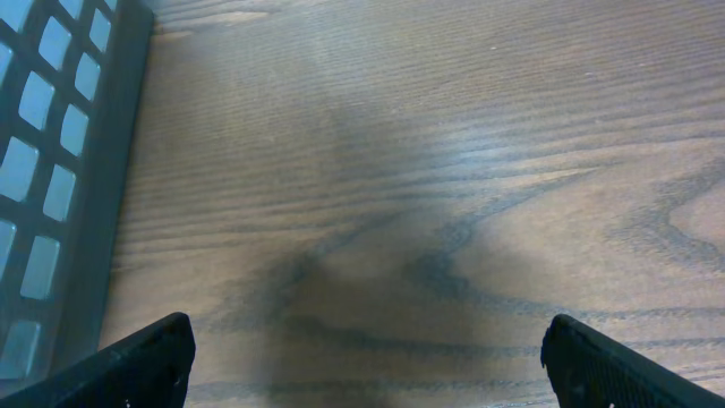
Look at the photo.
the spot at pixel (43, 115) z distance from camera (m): 0.169
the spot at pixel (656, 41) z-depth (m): 0.222
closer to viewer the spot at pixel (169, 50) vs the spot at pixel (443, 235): spot at pixel (443, 235)
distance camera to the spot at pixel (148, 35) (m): 0.277
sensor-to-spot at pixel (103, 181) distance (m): 0.210
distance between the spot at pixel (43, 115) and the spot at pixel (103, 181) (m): 0.050
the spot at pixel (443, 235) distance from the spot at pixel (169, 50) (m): 0.244
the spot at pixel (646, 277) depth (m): 0.174
